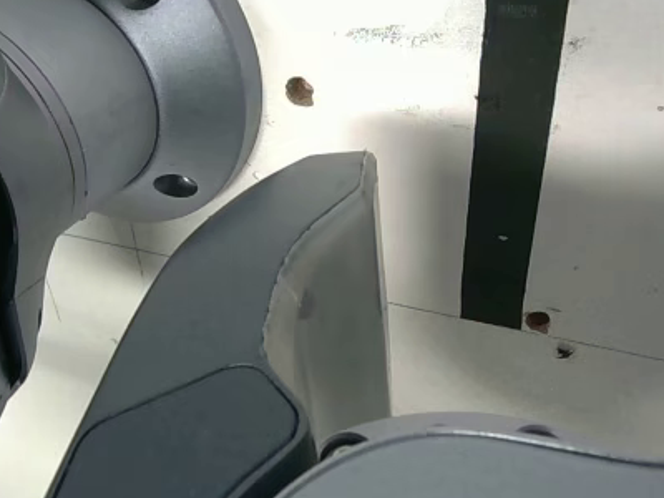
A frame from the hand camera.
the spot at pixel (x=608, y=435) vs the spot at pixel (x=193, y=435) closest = spot at pixel (x=193, y=435)
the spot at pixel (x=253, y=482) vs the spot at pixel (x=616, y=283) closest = spot at pixel (x=253, y=482)
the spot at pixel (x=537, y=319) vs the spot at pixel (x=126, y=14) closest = spot at pixel (x=126, y=14)
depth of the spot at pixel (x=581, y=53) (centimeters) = 15.5
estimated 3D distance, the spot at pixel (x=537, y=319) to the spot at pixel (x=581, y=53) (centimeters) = 8.6
